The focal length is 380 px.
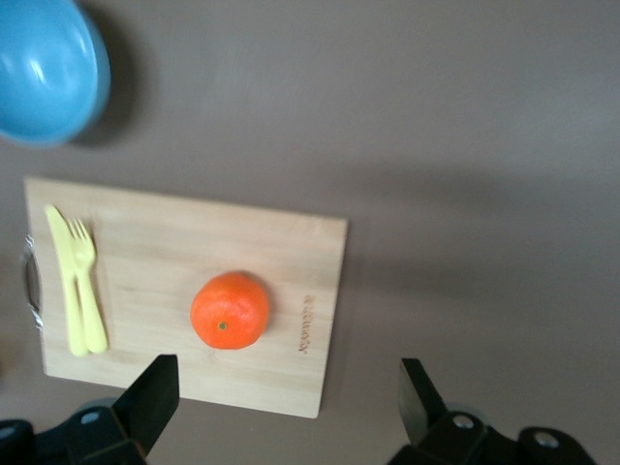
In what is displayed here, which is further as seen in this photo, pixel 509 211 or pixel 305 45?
pixel 509 211

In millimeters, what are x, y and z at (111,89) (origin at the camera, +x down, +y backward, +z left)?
(-144, -364, 197)

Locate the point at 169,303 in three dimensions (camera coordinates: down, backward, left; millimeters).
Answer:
(73, -410, 158)

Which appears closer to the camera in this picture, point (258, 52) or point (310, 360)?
point (258, 52)

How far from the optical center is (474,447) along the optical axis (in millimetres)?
95

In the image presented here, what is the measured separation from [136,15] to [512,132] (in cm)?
36.8

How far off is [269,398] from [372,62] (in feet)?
1.23

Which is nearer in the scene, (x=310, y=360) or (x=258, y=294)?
(x=258, y=294)

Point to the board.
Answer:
(166, 243)

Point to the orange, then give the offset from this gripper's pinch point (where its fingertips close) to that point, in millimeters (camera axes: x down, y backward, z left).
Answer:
[230, 308], offset (4, -183, 66)

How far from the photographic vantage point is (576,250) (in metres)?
0.38

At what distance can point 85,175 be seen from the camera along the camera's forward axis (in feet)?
1.27

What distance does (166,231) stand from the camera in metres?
0.39

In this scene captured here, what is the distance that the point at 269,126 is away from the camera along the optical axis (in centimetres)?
36.3

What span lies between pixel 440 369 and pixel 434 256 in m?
0.14

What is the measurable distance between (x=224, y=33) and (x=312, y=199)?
6.85 inches

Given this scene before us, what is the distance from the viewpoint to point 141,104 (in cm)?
36.6

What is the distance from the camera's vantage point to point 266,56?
1.138ft

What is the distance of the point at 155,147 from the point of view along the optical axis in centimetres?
37.6
